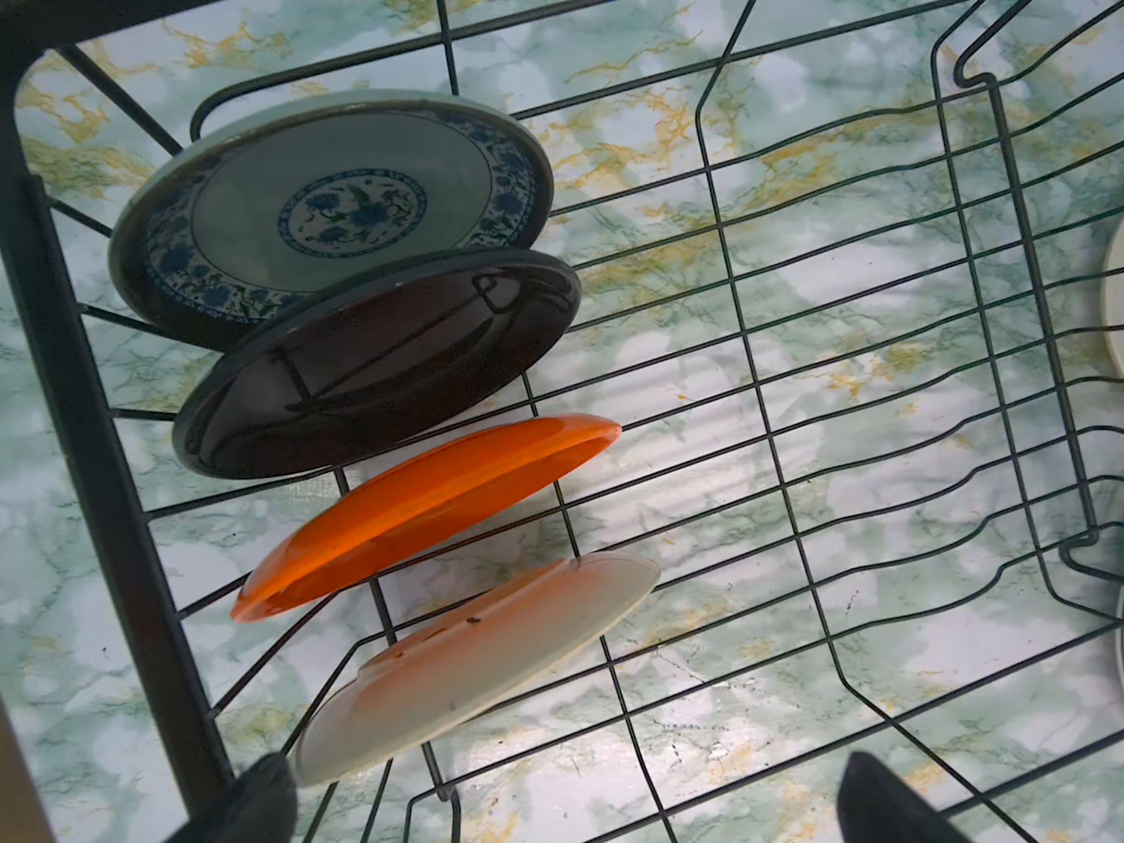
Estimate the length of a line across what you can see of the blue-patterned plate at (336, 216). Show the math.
True size ≈ 13.8 cm
Opposite edges: (112, 276), (529, 132)
Apparent size = √((529 − 112)² + (276 − 132)²) = 441 px
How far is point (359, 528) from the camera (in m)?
0.16
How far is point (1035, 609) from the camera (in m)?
0.34
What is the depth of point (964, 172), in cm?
32.3
